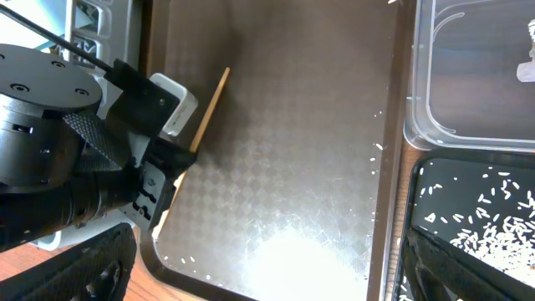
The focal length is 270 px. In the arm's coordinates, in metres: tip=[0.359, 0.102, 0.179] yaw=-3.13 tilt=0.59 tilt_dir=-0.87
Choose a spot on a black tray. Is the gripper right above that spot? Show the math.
Black tray: pixel (454, 168)
Spot straight below the gripper: (340, 187)
Offset right in the image ≈ 0.094 m
Offset up in the image ≈ 0.021 m
Image right, in the arm's axes = (cos(yaw), sin(yaw)) = (cos(-3.13), sin(-3.13)) = (-1.000, -0.012)
Image up, in the arm's axes = (-sin(yaw), cos(yaw)) = (0.012, -1.000)
Move = offset right × image right + offset up × image up = 0.094 × (-1.000, -0.012) + 0.021 × (0.012, -1.000) = (-0.094, -0.022) m
New position = tip + move = (0.359, 0.102) + (-0.094, -0.022) = (0.265, 0.080) m
Distance to move = √((-0.094)² + (-0.022)²) = 0.097 m
Lined up (within 0.02 m)? 0.097 ≥ 0.02, so no
